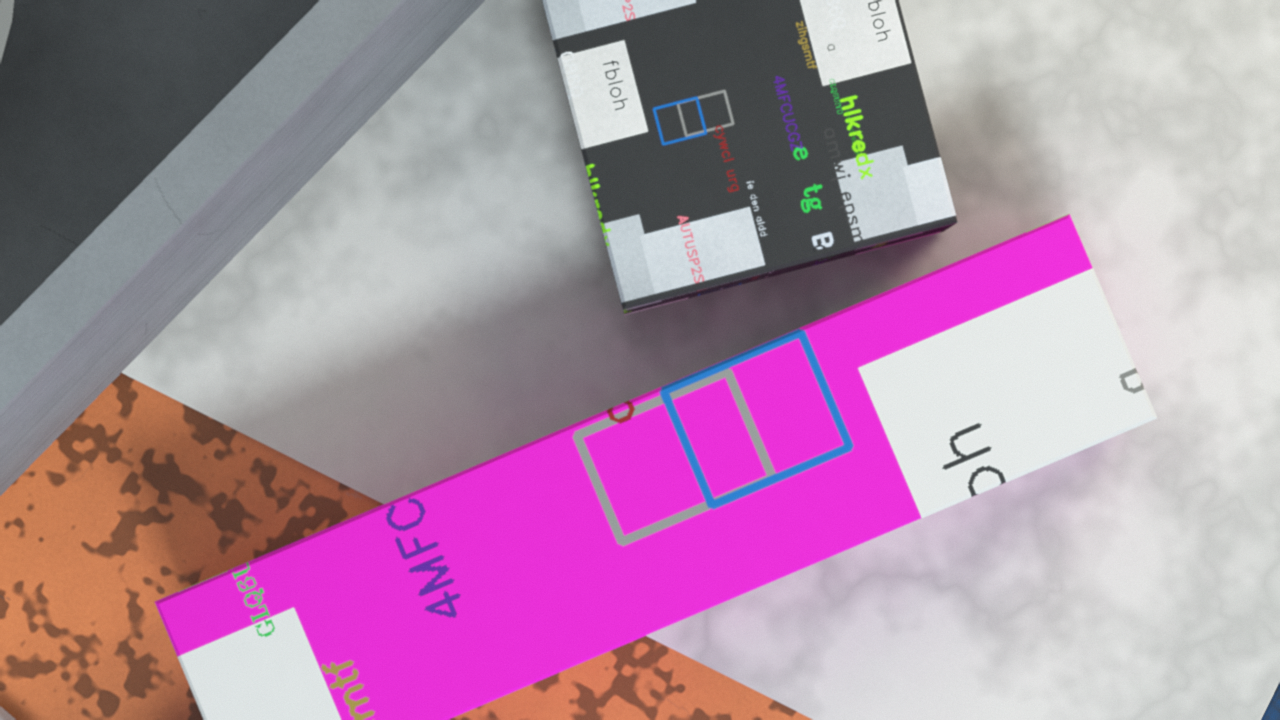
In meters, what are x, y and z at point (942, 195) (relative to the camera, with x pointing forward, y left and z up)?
(0.561, -0.064, 0.035)

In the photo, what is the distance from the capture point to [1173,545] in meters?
0.59

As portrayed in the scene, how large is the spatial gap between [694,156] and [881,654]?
11.9 centimetres

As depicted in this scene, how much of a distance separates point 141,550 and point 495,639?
9.0cm

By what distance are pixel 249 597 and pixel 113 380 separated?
6.8 cm

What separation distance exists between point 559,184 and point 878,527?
107mm

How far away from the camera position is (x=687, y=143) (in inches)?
22.12

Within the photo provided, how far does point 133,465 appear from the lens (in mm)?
589

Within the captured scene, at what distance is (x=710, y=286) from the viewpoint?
0.56 metres

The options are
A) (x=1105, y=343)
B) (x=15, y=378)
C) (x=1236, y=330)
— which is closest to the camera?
(x=15, y=378)

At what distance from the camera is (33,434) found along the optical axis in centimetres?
56.2

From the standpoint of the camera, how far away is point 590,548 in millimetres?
552

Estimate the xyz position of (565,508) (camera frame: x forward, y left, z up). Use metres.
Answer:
(0.552, 0.015, -0.031)

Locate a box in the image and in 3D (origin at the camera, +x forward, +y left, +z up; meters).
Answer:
(673,498), at (0.552, -0.007, -0.029)

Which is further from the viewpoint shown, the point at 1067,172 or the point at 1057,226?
the point at 1067,172

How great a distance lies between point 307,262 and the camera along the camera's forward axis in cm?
58.9

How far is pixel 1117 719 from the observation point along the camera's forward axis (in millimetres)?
587
